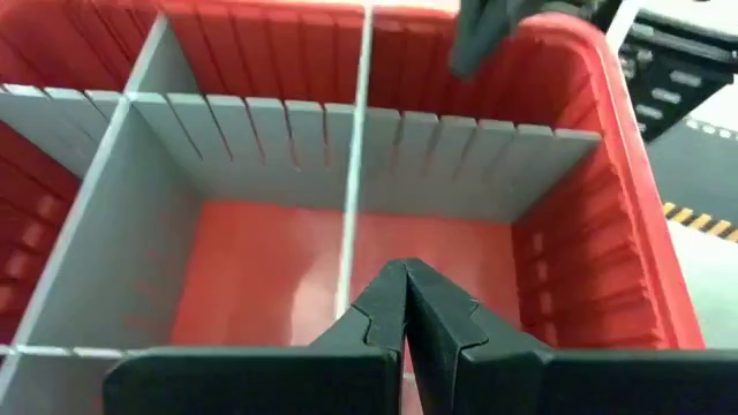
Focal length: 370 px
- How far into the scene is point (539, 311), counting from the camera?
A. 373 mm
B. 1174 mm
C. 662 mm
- A
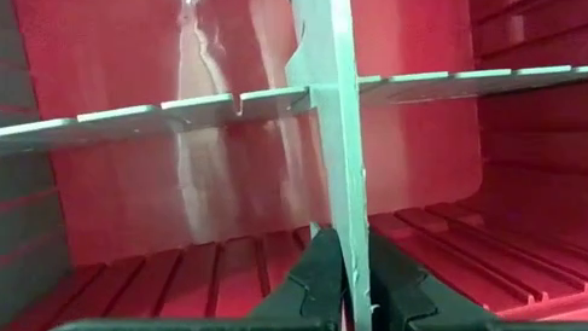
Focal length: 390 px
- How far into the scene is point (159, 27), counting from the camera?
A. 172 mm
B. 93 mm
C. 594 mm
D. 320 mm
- D
